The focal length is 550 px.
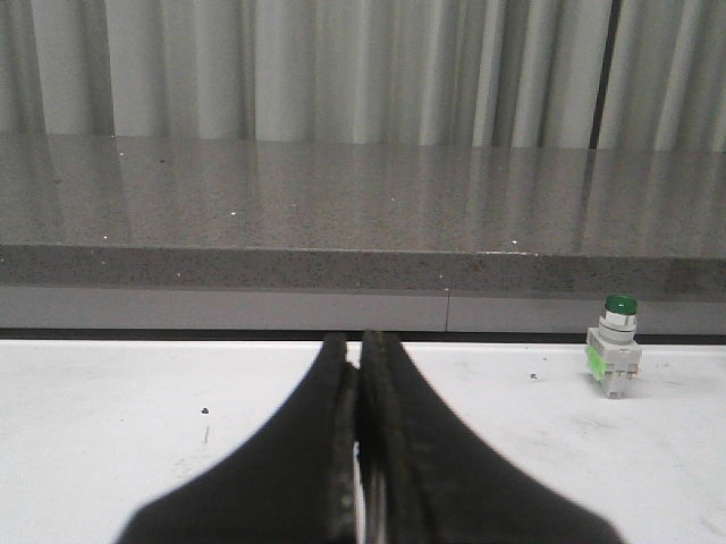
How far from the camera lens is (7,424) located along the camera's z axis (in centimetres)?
41.0

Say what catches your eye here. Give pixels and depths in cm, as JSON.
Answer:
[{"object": "green-capped push-button", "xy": [614, 359], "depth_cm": 44.9}]

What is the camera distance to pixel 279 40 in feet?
3.38

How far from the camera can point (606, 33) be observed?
3.463ft

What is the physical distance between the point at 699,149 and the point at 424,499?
1.30m

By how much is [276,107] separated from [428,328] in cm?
67.1

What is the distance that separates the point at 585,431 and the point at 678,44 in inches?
36.66

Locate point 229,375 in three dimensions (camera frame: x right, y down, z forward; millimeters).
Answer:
(-116, 111, 482)

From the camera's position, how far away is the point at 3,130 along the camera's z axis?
1086mm

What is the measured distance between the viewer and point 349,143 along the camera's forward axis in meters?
1.11

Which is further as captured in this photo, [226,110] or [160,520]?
[226,110]

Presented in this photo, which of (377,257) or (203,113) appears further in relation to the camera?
(203,113)

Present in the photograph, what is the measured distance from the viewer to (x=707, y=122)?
3.717 feet

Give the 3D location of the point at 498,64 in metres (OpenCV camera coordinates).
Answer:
(0.259, -0.352, 1.077)

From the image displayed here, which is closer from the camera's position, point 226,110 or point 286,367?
point 286,367

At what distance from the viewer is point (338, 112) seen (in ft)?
3.66

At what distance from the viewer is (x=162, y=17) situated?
41.09 inches

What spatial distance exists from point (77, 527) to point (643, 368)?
1.514 feet
